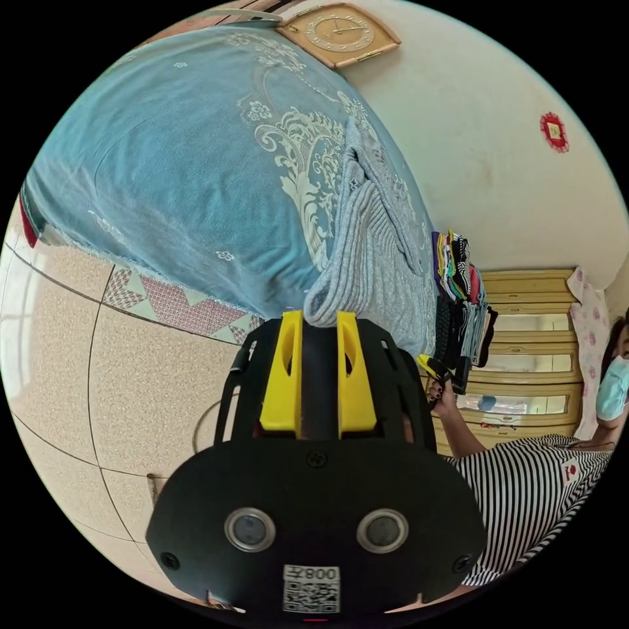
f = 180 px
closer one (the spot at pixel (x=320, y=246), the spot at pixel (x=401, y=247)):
The spot at pixel (x=320, y=246)
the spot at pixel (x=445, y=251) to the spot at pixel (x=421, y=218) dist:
330 mm
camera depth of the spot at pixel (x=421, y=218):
865 mm
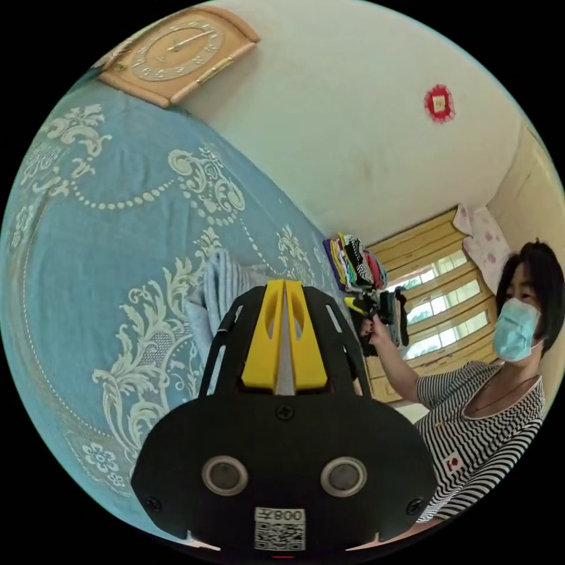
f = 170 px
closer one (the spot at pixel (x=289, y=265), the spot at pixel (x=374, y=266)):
The spot at pixel (x=289, y=265)
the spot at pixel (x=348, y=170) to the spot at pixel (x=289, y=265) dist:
708 mm
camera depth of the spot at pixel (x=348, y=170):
761 mm
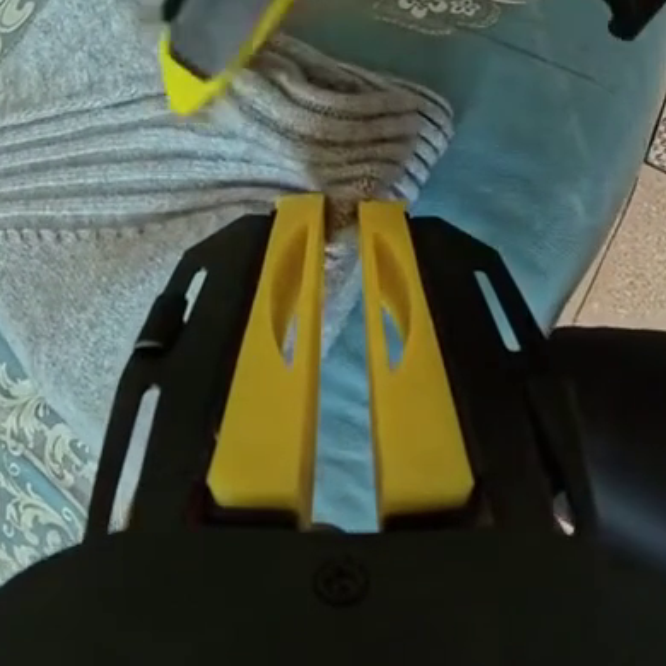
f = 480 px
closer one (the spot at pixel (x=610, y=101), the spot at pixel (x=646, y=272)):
The spot at pixel (x=610, y=101)
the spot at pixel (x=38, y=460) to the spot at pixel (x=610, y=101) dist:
497 mm
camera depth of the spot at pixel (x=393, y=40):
290 mm
